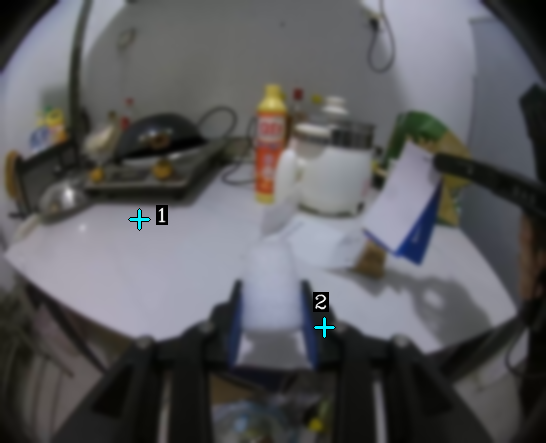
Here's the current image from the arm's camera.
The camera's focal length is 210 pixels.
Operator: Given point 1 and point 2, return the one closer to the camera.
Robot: point 2
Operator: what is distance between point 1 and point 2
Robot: 0.407 metres
